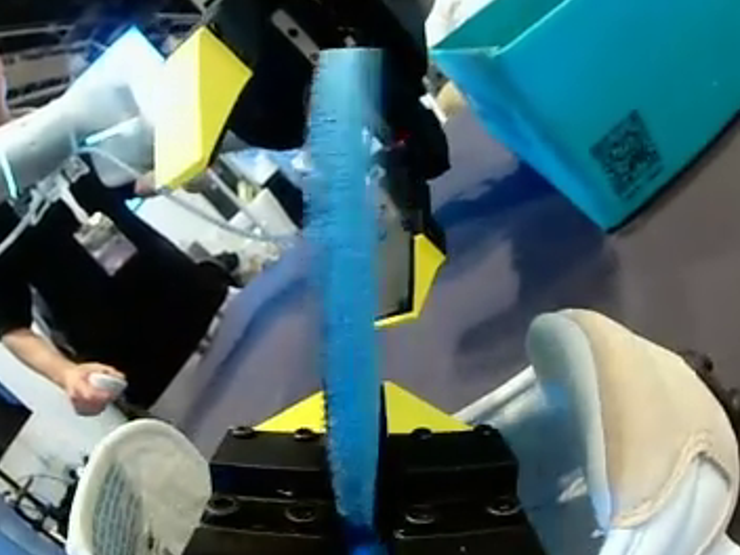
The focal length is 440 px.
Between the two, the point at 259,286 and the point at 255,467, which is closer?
the point at 255,467

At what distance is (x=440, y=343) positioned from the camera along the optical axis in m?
0.327

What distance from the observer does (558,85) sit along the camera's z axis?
0.217 metres

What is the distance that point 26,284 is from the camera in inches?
29.73

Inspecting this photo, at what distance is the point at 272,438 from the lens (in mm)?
93

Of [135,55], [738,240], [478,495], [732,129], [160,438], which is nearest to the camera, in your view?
[478,495]

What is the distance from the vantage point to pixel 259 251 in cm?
439.0

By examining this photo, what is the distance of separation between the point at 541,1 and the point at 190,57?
55.5cm

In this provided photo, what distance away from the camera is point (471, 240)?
40.3cm

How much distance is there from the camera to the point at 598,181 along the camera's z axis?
246 millimetres

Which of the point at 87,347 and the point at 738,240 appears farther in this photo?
the point at 87,347

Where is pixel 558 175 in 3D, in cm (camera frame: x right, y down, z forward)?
(14.1, -7.3, 30.3)

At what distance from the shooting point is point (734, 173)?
20.0 centimetres

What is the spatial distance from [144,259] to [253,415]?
0.608 metres

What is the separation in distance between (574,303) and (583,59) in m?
0.145

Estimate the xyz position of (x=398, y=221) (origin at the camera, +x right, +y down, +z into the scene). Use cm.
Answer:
(1.2, -2.4, 18.7)

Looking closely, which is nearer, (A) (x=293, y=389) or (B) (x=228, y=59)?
(B) (x=228, y=59)

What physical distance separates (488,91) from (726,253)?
218 mm

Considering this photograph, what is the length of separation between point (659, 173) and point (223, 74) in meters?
0.264

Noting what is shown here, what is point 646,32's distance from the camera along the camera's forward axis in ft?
0.643

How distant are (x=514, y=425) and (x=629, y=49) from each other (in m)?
0.223

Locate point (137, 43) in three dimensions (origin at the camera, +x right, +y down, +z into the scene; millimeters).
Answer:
(-1051, -1018, 1579)

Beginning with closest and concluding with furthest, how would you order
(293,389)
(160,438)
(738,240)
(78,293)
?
(160,438) < (738,240) < (293,389) < (78,293)
